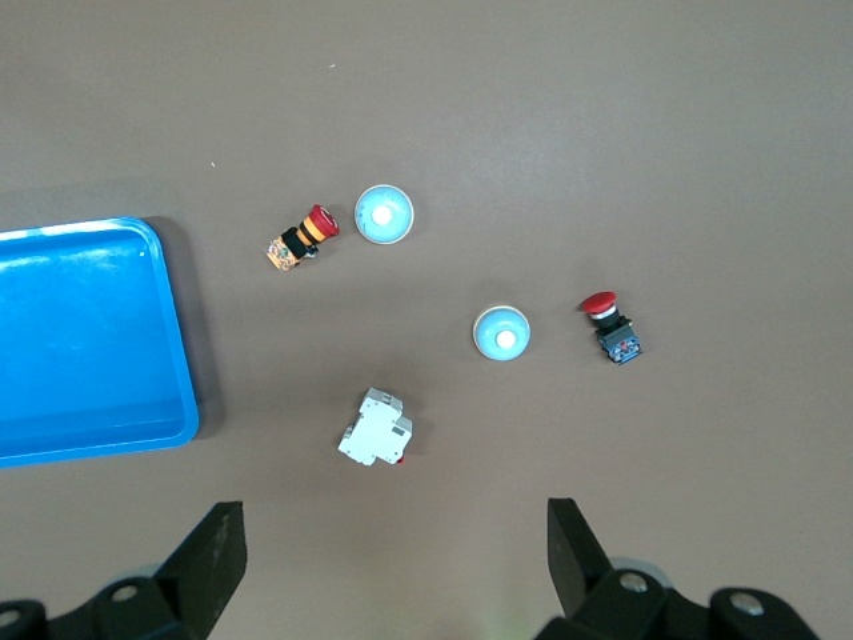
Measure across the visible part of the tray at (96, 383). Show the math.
True size ≈ 26.7 cm
Opposite edges: (74, 223), (101, 455)
Size in the image = sqrt((101 - 74)^2 + (455 - 223)^2) = 234 px
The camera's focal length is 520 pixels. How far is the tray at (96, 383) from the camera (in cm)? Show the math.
Distance = focal length * true size / size in the image = 520 * 26.7 / 234 = 59.3 cm
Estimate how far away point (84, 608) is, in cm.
10.1
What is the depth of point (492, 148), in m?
0.555
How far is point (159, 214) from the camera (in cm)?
57.0
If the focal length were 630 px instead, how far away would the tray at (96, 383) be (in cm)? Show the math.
Distance = focal length * true size / size in the image = 630 * 26.7 / 234 = 71.9 cm
